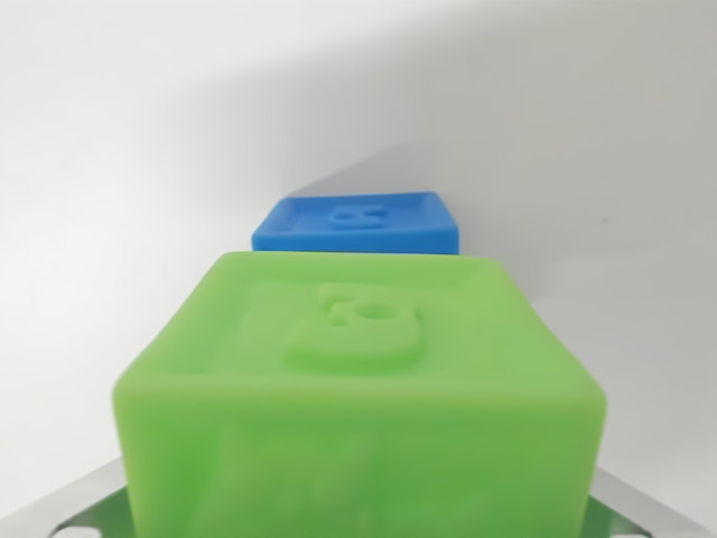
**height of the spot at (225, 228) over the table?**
~0.000 m.

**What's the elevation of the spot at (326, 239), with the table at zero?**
~0.051 m.

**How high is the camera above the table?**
~0.190 m.

